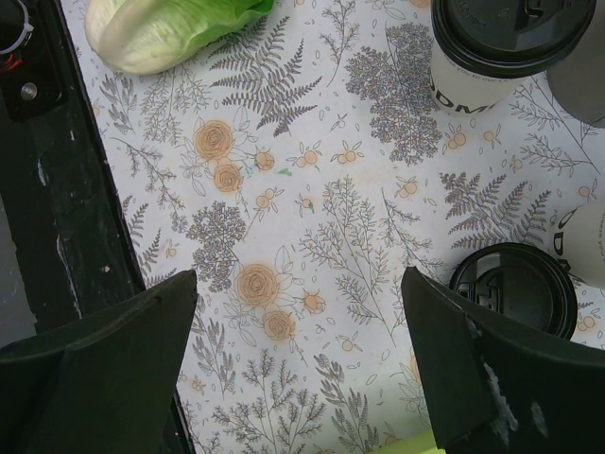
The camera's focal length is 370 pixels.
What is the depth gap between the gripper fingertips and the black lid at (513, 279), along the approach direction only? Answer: 78mm.
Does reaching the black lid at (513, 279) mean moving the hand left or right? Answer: Right.
